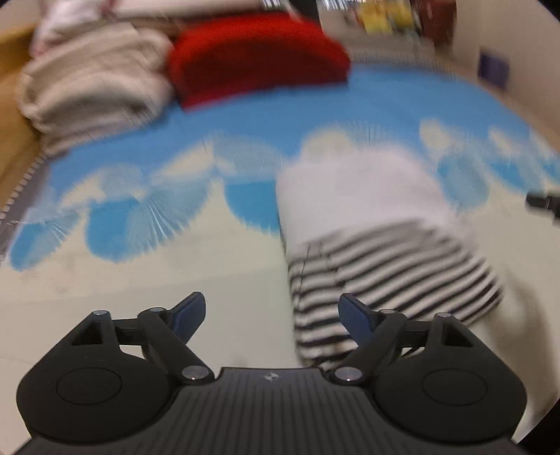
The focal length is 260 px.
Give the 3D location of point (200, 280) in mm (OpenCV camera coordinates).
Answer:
(-103, 64, 348)

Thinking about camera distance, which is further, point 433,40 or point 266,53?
point 433,40

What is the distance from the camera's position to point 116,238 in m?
0.41

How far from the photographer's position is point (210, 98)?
0.73 meters

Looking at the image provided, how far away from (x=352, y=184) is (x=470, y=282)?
0.20 metres

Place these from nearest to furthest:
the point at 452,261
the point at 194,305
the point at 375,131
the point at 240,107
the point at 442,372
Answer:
the point at 442,372 → the point at 194,305 → the point at 452,261 → the point at 375,131 → the point at 240,107

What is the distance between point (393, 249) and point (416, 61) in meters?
1.52

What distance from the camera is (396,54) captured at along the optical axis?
43.07 inches

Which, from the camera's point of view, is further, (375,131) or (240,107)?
(240,107)

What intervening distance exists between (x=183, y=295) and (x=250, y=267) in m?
0.10

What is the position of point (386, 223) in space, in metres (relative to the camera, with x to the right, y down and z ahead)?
(0.130, -0.013, 0.284)

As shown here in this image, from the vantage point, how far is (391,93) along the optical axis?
2.571 ft

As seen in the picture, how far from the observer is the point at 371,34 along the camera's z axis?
1012mm

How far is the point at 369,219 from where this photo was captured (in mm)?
285

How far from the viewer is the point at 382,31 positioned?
994mm

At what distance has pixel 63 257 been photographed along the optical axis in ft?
1.26

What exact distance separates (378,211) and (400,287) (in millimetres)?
98

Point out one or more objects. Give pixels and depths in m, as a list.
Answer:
- small garment (378, 245): 0.265 m
- red cloth (256, 60): 0.648 m
